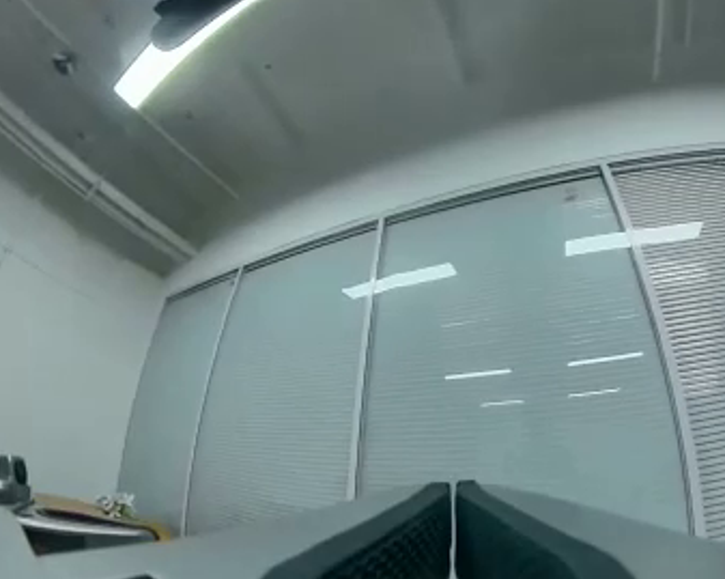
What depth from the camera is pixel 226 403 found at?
1.723m

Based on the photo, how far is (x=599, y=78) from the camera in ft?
4.813

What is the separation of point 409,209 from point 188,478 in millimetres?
1876

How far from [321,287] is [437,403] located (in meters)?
0.921

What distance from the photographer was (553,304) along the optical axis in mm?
998

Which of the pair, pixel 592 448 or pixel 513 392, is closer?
pixel 592 448

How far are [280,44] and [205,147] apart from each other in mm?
1148

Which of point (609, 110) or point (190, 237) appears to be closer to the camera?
point (609, 110)

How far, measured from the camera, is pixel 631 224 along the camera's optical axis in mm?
962

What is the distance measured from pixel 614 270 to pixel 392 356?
2.978 ft

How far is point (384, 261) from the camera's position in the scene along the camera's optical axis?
158.4 cm

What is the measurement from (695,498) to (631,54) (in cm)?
241.8

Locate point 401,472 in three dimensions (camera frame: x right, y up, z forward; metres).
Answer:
(0.109, -0.626, 1.016)

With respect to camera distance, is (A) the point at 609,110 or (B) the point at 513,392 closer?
(B) the point at 513,392

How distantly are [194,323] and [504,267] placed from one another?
2.155 metres

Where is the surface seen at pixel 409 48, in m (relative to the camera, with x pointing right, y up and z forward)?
(0.231, 1.636, 1.976)

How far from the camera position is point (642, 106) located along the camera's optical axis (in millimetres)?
1214

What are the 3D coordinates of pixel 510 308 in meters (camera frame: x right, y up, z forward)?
(0.529, -0.064, 1.085)

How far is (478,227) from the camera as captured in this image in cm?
136.9

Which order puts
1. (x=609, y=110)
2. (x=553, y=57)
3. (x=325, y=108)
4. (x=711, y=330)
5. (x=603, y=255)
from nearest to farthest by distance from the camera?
(x=711, y=330) < (x=603, y=255) < (x=609, y=110) < (x=553, y=57) < (x=325, y=108)

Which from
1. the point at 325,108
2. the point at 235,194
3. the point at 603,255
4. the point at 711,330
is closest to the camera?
the point at 711,330

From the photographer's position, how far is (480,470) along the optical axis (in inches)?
34.20

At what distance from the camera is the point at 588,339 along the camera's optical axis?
86.9 centimetres
